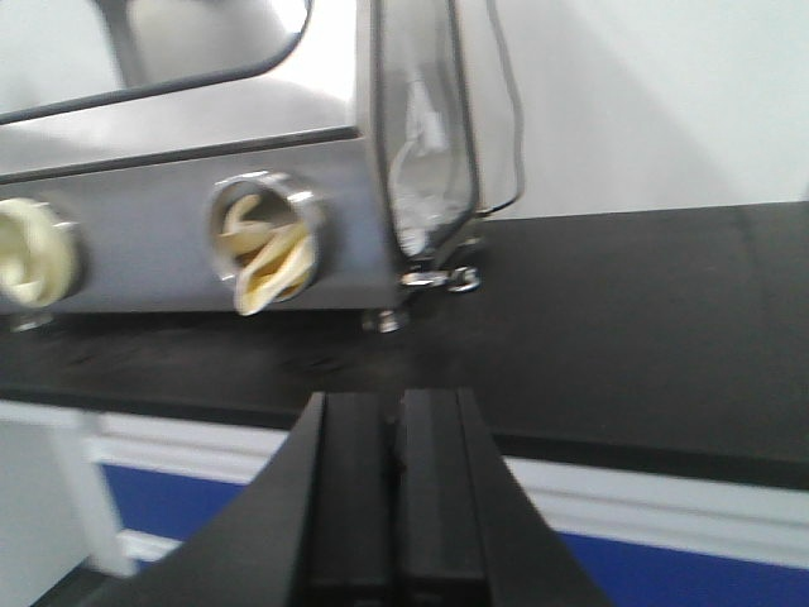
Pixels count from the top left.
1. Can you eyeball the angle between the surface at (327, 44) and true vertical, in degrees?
21
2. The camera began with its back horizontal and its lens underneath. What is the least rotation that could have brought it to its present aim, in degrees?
71
